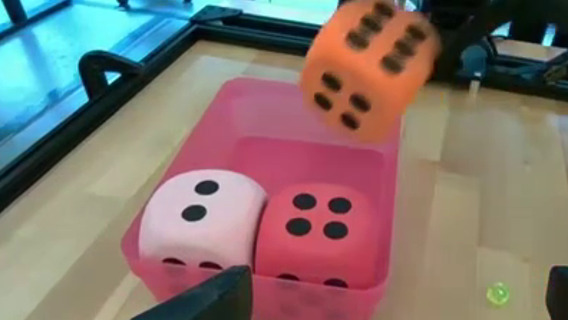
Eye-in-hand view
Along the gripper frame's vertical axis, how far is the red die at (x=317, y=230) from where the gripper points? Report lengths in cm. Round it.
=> 7 cm down.
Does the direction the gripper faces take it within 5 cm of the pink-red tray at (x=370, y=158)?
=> No.
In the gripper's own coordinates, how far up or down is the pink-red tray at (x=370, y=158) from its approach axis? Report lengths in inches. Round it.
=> 3 in down.
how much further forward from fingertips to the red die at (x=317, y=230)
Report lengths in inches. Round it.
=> Approx. 8 in.
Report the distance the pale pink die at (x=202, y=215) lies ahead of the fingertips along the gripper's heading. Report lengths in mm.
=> Approx. 197 mm.
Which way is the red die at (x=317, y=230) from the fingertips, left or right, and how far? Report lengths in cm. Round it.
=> 3 cm to the left.
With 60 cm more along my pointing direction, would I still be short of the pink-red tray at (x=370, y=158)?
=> No.
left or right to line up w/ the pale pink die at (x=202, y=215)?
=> Left.
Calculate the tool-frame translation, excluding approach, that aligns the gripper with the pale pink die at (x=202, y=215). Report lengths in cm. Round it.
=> 11 cm to the left and 6 cm down.
